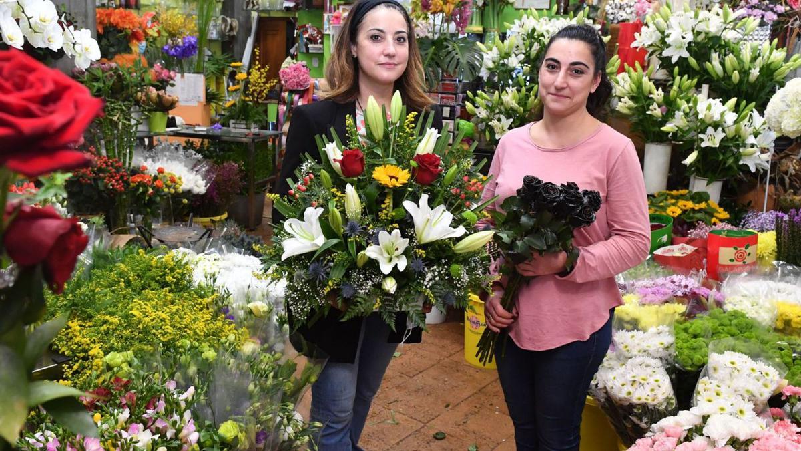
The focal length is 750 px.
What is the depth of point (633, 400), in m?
2.373
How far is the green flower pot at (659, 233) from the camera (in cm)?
362.7
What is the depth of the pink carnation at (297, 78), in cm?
678.5
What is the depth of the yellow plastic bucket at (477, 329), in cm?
393.6
